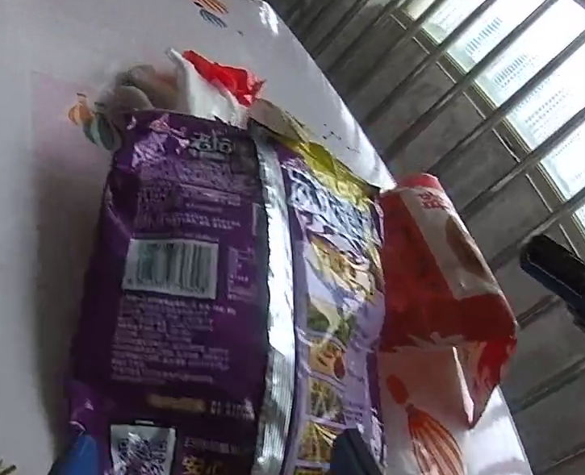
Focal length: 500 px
If I'm looking through this camera, how far away is the purple bag @ (208, 328), in cm? Leave out the unit. 17.6
Compute the depth of pixel (415, 472) in camera coordinates. (Unit: cm) Leave out the unit. 27.5
Estimate depth: pixel (490, 122). (Unit: cm) Leave out the unit. 113.7
